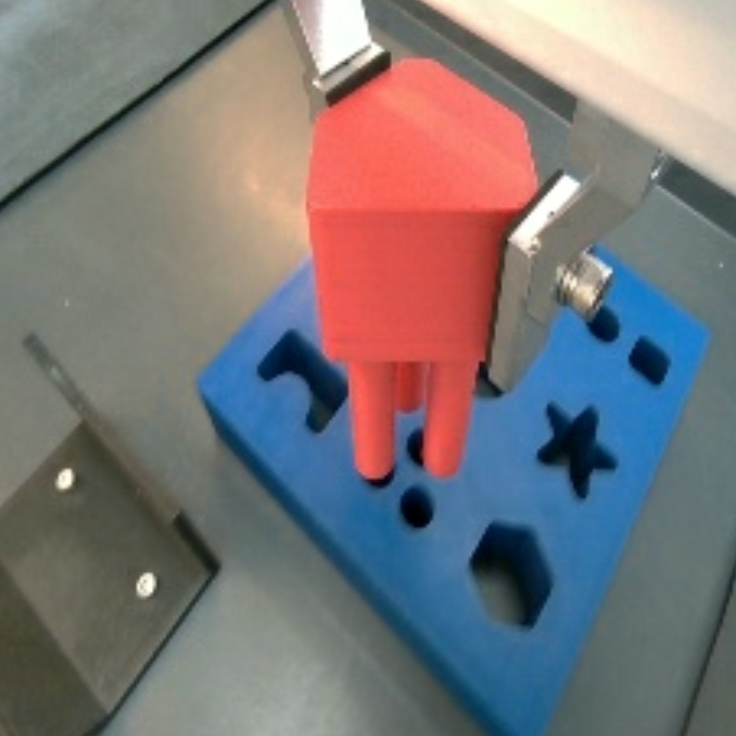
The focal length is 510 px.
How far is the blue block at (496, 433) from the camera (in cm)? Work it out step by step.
Real size ~ 23.7 cm
Opposite edges: (346, 572), (654, 290)
Size in pixels = sqrt((654 - 346)**2 + (572 - 290)**2) = 418 px
Distance from the camera = focal length * real size / size in pixels = 510 * 23.7 / 418 = 28.9 cm
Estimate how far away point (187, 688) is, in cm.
27.2
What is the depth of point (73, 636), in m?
0.271
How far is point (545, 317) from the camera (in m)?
0.117
